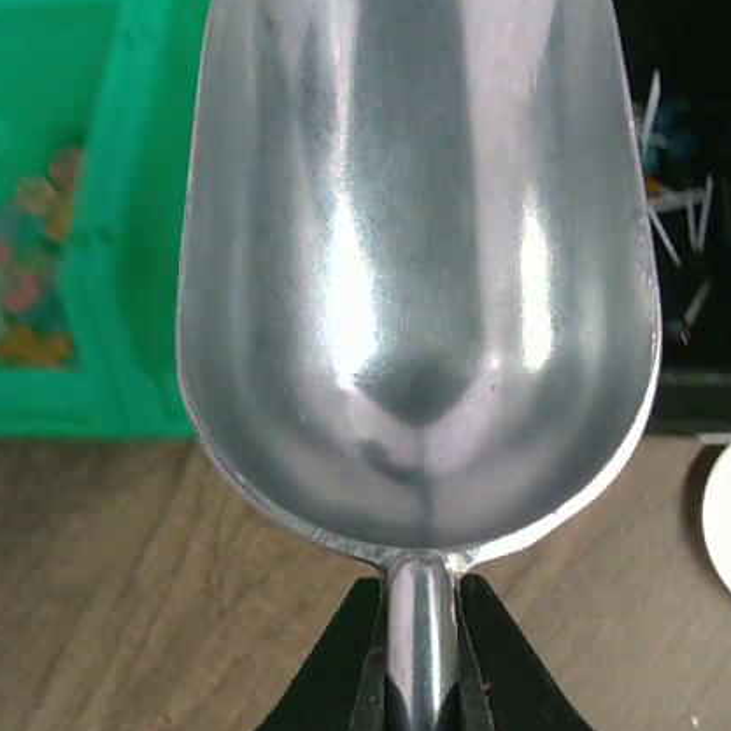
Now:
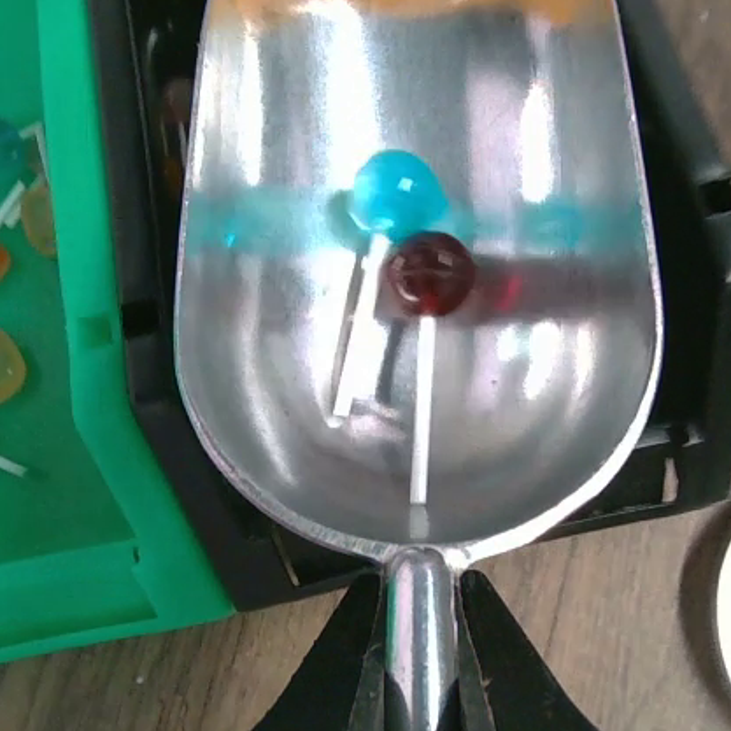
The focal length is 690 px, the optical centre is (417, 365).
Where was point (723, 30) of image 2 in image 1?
out of view
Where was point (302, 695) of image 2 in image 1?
on the gripper
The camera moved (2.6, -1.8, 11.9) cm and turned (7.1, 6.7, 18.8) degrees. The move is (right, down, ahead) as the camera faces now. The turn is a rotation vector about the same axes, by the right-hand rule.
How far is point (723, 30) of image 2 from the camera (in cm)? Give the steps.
Match in image 1: out of view, so can't triangulate
Depth ~ 23.2 cm
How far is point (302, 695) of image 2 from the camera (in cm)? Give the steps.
Match in image 1: it moves with the camera, so can't triangulate
Depth ~ 6.2 cm
